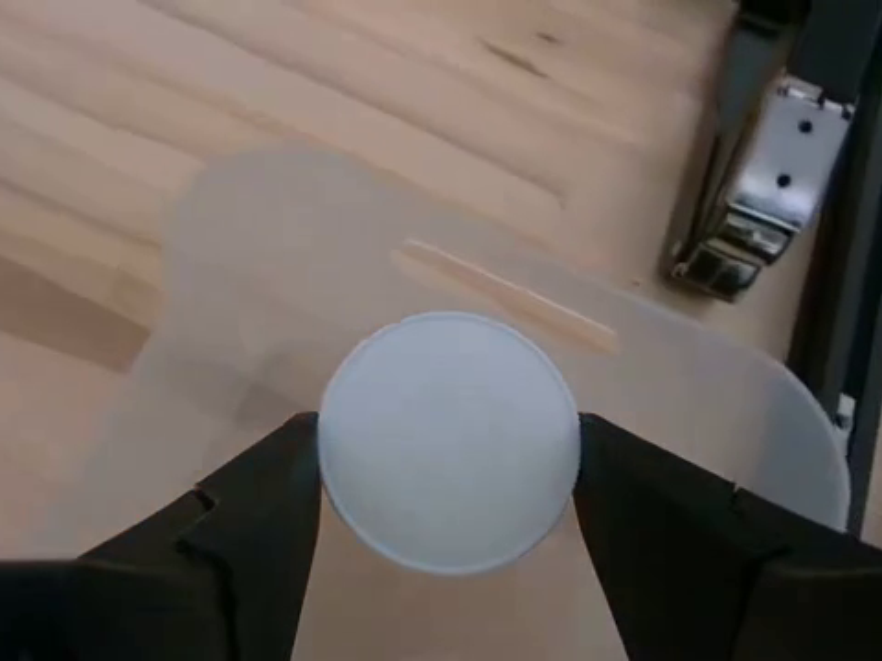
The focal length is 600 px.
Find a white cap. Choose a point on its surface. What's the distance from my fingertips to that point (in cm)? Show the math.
Where the fingertips would meet: at (454, 438), depth ≈ 10.9 cm
White cap: at (447, 414), depth ≈ 9.7 cm
Forward = object depth - fingertip depth = 9.7 - 10.9 = -1.2 cm
Right of the fingertips ≈ -0.2 cm
Down from the fingertips ≈ -0.6 cm
Distance = √(forward² + right² + down²) = √((-1.2)² + (-0.2)² + (-0.6)²) = 1.4 cm
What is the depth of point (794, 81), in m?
0.170
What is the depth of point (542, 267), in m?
0.207
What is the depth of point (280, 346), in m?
0.192
